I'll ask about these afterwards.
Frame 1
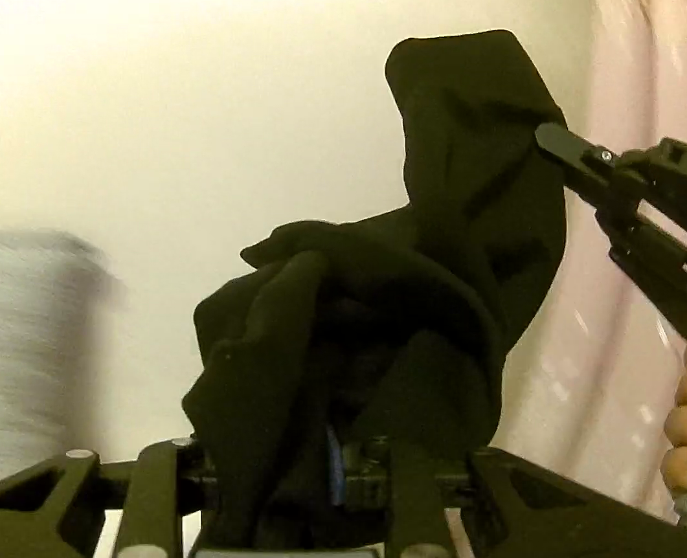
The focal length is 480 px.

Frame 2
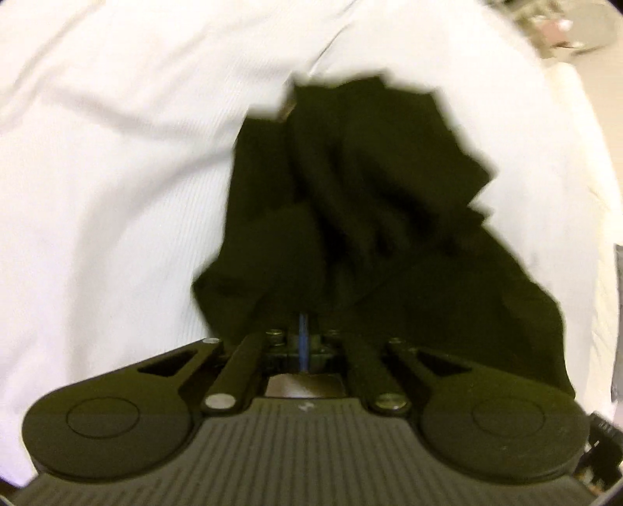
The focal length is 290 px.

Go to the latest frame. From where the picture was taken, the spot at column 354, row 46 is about thirty-one centimetres away.
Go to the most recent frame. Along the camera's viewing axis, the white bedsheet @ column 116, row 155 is twenty centimetres out.
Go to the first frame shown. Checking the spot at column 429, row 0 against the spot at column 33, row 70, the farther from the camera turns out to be the spot at column 429, row 0.
